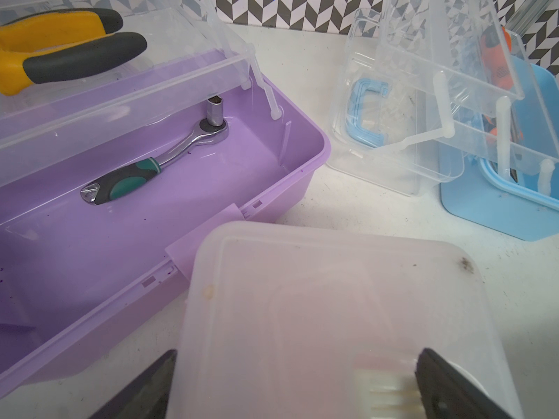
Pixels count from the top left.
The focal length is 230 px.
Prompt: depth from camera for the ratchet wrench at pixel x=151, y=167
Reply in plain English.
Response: The camera sees the ratchet wrench at pixel x=151, y=167 at a depth of 9.3in.

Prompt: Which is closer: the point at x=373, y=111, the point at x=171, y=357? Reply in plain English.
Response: Between the point at x=373, y=111 and the point at x=171, y=357, the one more in the foreground is the point at x=171, y=357.

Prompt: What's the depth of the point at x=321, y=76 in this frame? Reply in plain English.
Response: The distance from the camera to the point at x=321, y=76 is 15.4in.

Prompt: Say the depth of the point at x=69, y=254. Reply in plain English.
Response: The distance between the lens and the point at x=69, y=254 is 7.9in.

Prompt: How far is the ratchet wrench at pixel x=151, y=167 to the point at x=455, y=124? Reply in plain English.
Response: Taking depth into account, the ratchet wrench at pixel x=151, y=167 and the point at x=455, y=124 are 11.5in apart.

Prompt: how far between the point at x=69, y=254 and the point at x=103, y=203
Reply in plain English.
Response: The distance of the point at x=69, y=254 from the point at x=103, y=203 is about 1.9in.

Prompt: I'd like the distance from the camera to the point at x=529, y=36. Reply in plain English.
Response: The camera sees the point at x=529, y=36 at a depth of 22.3in.

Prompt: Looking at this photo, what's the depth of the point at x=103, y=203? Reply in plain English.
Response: Relative to the camera, the point at x=103, y=203 sits at a depth of 8.5in.

